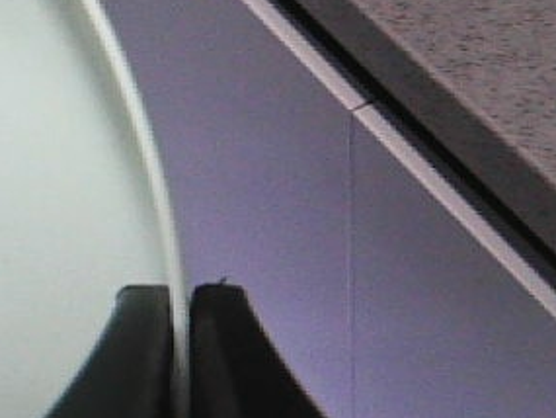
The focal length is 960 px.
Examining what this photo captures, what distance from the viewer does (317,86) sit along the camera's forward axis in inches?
22.11

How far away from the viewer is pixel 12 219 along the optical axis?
6.03 inches

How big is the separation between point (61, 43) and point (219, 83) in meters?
0.57

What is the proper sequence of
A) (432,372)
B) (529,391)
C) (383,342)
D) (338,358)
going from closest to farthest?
(529,391) → (432,372) → (383,342) → (338,358)

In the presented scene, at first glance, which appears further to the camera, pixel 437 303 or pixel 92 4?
pixel 437 303

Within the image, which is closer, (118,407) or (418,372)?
(118,407)

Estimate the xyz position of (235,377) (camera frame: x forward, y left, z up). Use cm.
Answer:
(9.4, 0.4, -1.6)

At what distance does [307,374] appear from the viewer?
2.884 feet

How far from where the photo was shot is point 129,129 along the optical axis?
0.14 meters

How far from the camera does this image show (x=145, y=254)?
0.15m

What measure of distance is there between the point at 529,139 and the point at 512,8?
0.288ft

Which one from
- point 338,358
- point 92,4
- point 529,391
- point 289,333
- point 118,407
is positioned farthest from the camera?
point 289,333

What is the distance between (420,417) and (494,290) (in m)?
0.20

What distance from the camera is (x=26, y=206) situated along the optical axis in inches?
6.02

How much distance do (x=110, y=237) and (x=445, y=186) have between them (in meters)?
0.36

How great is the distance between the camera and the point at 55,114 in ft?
0.50

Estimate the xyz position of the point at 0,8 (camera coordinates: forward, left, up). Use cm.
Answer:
(15.0, 4.5, 3.2)

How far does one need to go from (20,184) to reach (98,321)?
0.03 metres

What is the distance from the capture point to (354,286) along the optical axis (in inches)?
25.94

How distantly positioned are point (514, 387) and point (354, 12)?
207mm

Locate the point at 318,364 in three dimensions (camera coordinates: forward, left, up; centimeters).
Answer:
(82.7, -3.2, -12.8)

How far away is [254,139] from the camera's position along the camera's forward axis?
712 mm
